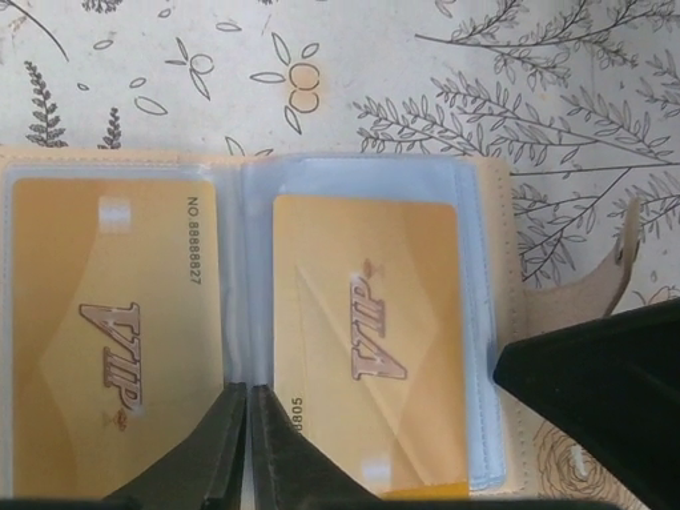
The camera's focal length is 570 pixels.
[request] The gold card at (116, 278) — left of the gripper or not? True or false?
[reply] True.
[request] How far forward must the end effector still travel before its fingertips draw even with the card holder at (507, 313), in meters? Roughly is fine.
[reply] 0.03 meters.
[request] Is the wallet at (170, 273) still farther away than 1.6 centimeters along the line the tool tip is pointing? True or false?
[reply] True.
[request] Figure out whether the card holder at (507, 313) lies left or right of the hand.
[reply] Right.
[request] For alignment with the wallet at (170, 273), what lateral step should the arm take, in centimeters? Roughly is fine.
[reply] Left: 2 centimeters.
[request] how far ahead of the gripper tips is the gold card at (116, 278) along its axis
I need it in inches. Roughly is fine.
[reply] 1 inch.
